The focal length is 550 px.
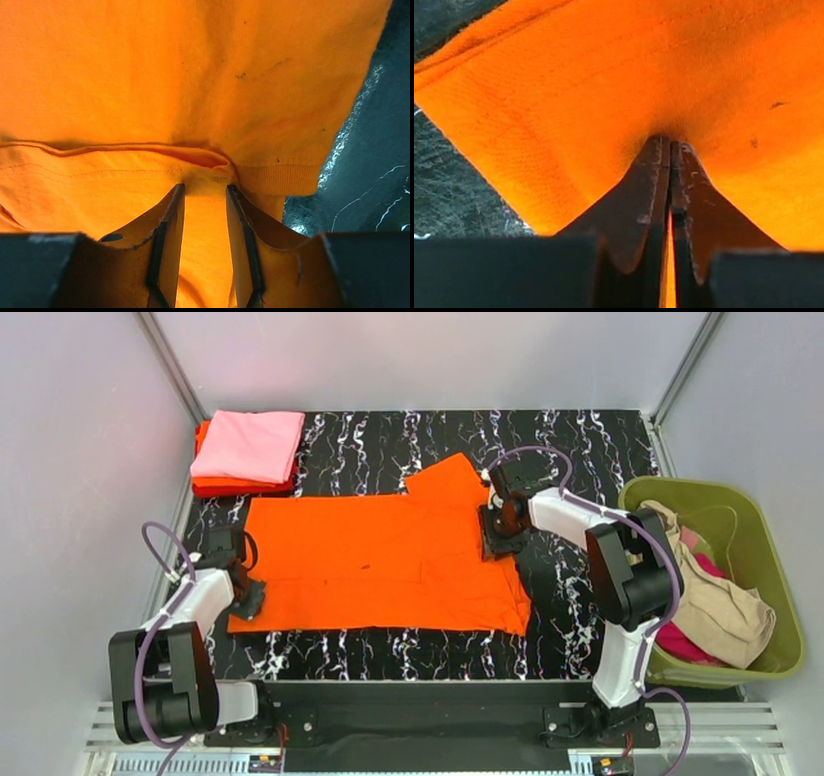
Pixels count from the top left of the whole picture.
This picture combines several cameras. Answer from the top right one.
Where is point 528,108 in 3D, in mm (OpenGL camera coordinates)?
(-22, 12, -139)

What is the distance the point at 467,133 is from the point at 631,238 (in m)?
0.072

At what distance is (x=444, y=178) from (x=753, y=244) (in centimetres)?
10.0

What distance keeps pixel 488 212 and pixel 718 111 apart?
0.235ft

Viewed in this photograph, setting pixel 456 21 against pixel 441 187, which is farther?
pixel 441 187

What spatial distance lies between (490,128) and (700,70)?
5.5 centimetres

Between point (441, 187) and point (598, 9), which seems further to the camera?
point (441, 187)

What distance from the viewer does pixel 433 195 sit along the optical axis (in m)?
0.159

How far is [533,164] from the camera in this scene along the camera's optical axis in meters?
0.148

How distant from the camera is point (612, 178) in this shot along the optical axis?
15.2 centimetres

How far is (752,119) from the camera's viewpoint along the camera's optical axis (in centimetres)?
14.3

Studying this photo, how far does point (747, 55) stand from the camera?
13.2 centimetres

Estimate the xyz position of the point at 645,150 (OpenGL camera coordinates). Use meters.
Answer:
(0.007, 0.001, -0.136)

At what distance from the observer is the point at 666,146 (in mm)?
140

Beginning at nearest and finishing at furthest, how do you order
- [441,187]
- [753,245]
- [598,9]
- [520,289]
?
[520,289] → [753,245] → [598,9] → [441,187]

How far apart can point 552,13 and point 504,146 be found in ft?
0.125

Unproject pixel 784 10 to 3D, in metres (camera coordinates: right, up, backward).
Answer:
(0.040, 0.035, -0.126)

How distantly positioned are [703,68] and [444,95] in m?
0.063

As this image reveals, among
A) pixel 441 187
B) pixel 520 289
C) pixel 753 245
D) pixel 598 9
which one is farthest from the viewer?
pixel 441 187

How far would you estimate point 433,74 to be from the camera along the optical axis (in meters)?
0.133

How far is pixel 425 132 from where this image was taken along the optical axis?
0.147 metres

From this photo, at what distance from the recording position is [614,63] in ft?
0.437

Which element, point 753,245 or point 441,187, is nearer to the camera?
point 753,245
